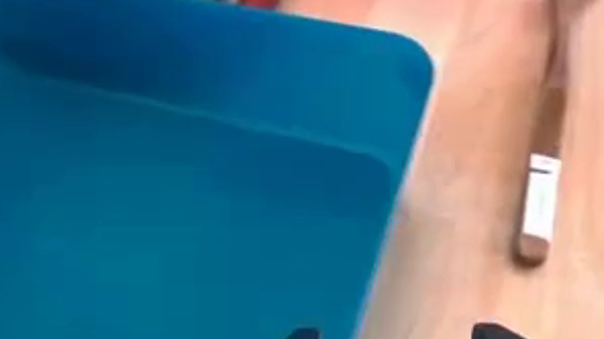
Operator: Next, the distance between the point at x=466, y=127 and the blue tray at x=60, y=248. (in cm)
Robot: Around 18.4 centimetres.
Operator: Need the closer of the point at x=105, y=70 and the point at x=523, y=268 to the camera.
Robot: The point at x=523, y=268.
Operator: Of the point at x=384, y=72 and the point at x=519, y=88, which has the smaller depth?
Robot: The point at x=384, y=72.
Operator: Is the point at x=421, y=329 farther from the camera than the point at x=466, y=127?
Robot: No.
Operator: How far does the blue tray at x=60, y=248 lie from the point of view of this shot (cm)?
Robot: Around 28.2 centimetres.
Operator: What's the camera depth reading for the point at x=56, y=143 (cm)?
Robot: Around 31.2 centimetres.
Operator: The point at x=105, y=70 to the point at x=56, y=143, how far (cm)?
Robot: Around 4.1 centimetres.
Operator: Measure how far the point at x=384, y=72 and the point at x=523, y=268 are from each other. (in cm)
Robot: Around 9.4 centimetres.
